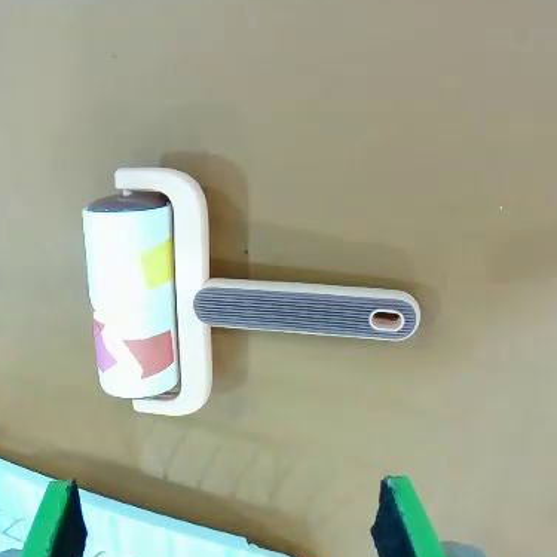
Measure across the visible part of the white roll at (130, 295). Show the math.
True size: about 4.4 cm
Edges: (89, 297), (174, 293)
Apparent size = sqrt((174 - 89)^2 + (297 - 293)^2) = 85 px
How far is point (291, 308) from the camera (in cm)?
26.6
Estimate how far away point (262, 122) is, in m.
0.262
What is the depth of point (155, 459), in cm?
37.1
